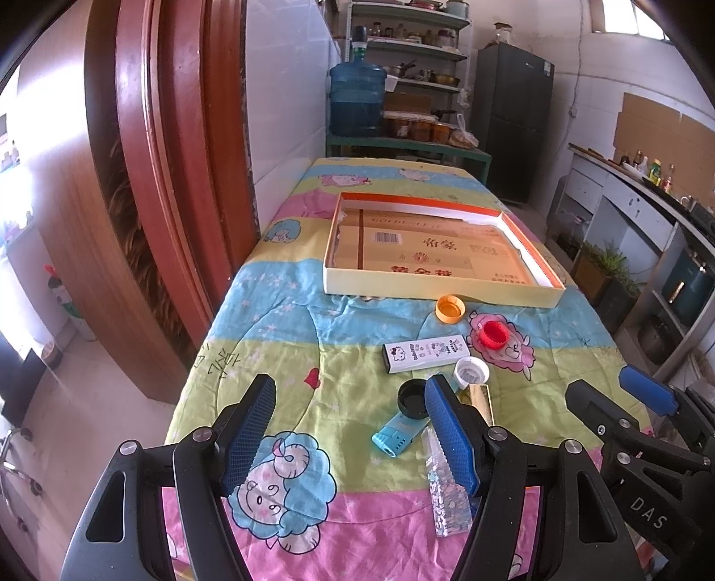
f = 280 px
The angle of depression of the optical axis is 40 deg.
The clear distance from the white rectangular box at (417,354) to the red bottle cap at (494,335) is 2.2 centimetres.
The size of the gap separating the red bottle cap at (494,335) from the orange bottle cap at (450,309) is 2.4 centimetres.
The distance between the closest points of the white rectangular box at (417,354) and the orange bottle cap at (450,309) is 2.7 centimetres.
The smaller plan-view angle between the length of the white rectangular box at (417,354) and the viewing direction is 79 deg.
